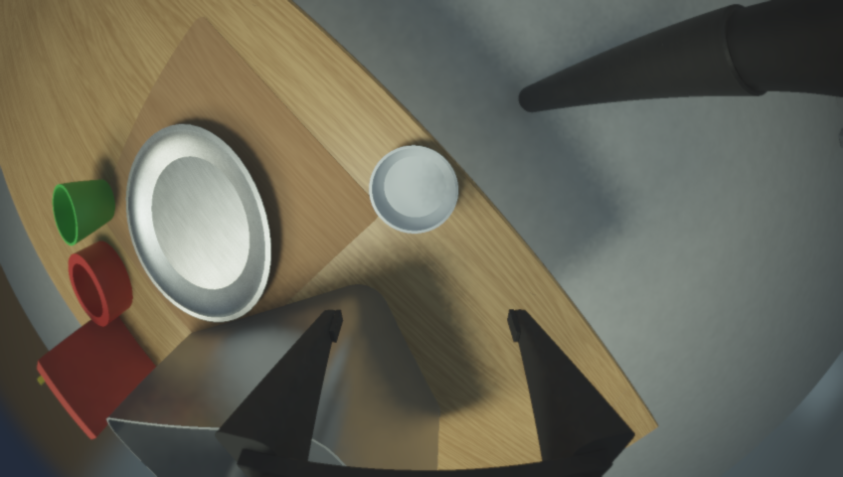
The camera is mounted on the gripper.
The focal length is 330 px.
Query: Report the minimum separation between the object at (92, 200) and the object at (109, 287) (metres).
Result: 0.026
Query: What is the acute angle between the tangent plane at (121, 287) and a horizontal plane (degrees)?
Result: 90
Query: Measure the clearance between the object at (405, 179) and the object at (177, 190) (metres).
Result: 0.087
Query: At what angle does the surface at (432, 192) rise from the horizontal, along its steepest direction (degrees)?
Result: 0
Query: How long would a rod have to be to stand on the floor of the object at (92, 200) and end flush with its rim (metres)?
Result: 0.063
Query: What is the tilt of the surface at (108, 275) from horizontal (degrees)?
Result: 90
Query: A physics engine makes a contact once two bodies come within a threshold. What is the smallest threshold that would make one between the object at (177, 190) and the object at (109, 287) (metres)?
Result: 0.069
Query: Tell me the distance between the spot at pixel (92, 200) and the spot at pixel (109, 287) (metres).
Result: 0.108
